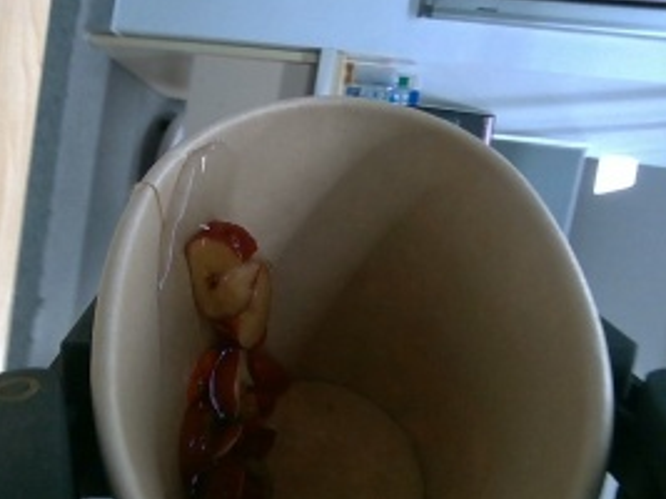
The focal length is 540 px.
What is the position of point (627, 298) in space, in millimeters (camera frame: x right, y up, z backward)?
(1105, -185, -2171)

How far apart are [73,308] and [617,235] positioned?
77.08 inches

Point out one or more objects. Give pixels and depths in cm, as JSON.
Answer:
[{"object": "paper cup", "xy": [347, 328], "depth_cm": 15.5}]

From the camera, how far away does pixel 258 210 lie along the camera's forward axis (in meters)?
0.12

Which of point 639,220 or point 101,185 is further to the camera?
point 639,220

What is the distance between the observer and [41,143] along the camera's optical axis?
1336 millimetres

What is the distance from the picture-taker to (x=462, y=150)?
10.2 centimetres

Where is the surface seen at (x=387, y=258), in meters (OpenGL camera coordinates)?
(0.013, -0.002, -0.133)

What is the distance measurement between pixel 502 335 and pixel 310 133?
5.2 centimetres

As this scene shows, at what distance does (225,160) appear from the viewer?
0.10 m

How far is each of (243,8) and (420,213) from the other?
149.1 cm

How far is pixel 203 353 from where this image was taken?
0.11 m

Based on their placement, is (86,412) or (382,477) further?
(382,477)

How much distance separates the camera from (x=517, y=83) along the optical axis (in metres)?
1.49

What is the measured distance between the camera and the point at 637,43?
53.95 inches

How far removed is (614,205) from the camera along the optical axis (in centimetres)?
214.0

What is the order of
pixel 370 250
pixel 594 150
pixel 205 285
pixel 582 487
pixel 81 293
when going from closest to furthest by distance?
pixel 582 487 < pixel 205 285 < pixel 370 250 < pixel 81 293 < pixel 594 150

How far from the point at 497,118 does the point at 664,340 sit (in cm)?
109.8
